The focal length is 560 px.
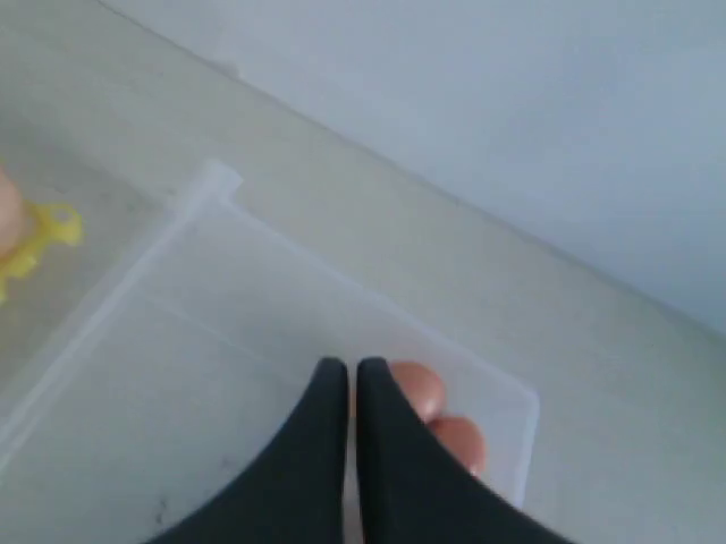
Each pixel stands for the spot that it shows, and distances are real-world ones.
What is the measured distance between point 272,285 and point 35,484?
0.16m

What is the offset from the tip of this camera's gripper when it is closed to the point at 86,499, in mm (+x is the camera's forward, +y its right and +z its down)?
(149, -130, 87)

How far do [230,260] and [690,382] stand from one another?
16.00 inches

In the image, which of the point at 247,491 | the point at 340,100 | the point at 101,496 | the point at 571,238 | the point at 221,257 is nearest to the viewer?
the point at 247,491

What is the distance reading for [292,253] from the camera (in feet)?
1.24

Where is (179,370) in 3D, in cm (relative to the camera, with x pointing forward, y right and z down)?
(31.4, -10.1, 6.7)

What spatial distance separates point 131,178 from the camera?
350 millimetres

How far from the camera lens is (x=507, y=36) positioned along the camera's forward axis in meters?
0.35

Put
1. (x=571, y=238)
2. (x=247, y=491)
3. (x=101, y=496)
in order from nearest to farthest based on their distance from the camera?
(x=247, y=491), (x=101, y=496), (x=571, y=238)

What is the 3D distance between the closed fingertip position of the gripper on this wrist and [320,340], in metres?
0.24

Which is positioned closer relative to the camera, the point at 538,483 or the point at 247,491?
the point at 247,491

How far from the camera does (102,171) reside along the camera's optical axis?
1.130 ft

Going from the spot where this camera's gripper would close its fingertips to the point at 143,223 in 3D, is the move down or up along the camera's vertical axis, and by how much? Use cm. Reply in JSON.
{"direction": "up", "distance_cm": 4.7}

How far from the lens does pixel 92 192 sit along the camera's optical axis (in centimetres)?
33.4

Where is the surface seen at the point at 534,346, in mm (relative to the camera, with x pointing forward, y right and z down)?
(433, 134, 75)

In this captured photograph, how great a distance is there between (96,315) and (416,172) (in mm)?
273

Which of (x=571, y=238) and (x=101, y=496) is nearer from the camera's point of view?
(x=101, y=496)

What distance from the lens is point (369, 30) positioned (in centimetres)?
37.4

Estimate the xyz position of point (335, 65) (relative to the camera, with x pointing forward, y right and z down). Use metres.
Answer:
(0.407, -0.019, -0.134)

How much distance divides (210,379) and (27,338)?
9.4 cm

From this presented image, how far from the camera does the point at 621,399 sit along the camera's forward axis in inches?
17.54

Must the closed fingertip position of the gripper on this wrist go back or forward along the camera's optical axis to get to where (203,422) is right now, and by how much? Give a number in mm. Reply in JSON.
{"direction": "forward", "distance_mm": 186}

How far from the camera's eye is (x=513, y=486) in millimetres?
367

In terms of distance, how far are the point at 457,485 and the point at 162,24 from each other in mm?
427

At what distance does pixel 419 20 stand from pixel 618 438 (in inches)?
13.18

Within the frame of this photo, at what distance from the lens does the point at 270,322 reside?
34.9 cm
